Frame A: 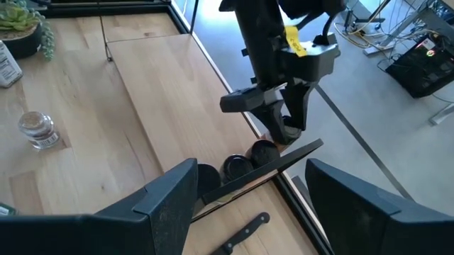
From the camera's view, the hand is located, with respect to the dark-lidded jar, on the right.
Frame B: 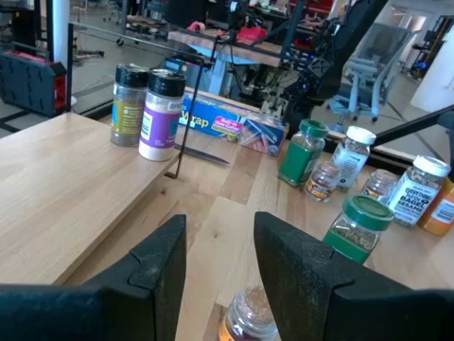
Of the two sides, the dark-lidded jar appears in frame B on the right.
